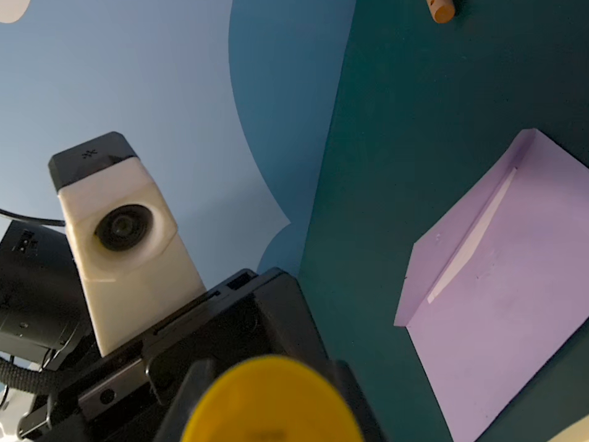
**Question:** Seen from the camera, which is farther off, the spot at 70,437 or the spot at 76,418?
[a] the spot at 76,418
[b] the spot at 70,437
**Answer:** [a] the spot at 76,418

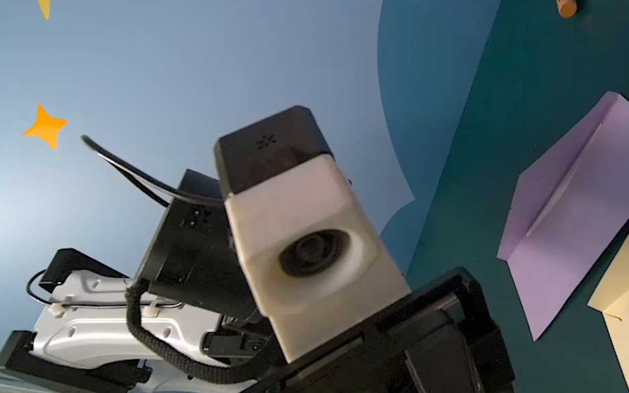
**Question:** Seen from the camera, which is farther off, the spot at 530,32 or the spot at 295,134?
[a] the spot at 295,134
[b] the spot at 530,32
**Answer:** [b] the spot at 530,32

